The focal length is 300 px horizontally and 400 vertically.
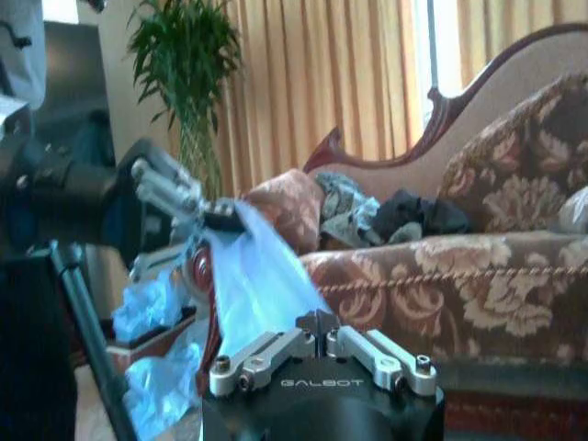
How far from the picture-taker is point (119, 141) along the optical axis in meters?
2.42

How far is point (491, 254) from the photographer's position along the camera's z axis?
792 millimetres

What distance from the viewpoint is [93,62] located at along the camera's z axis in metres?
2.11

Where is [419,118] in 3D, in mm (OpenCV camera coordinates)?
(909, -609, 2219)

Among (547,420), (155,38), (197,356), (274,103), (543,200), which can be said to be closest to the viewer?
(547,420)

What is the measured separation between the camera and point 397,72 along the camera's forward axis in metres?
2.22

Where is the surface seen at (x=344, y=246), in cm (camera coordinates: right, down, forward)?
(21.2, 6.5, 135.1)

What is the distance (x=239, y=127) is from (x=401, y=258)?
7.253 ft

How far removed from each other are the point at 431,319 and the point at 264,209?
0.62m

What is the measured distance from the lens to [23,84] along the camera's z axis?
0.68 meters

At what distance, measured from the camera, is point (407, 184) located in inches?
66.59

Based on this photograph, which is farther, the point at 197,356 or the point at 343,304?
the point at 197,356

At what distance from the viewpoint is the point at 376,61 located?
229.5 cm

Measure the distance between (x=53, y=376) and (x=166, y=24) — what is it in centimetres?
172.2

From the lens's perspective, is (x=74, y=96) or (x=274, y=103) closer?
(x=74, y=96)

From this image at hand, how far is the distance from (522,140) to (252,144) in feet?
6.71

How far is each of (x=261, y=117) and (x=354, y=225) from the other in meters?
1.63

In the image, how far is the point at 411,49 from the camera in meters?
2.17

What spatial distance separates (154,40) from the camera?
77.36 inches

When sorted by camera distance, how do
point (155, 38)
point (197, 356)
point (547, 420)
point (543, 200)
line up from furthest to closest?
point (155, 38) → point (197, 356) → point (543, 200) → point (547, 420)

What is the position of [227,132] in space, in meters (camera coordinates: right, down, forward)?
(-0.656, -0.669, 2.828)

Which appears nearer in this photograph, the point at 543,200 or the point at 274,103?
the point at 543,200

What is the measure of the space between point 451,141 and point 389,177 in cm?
35.7
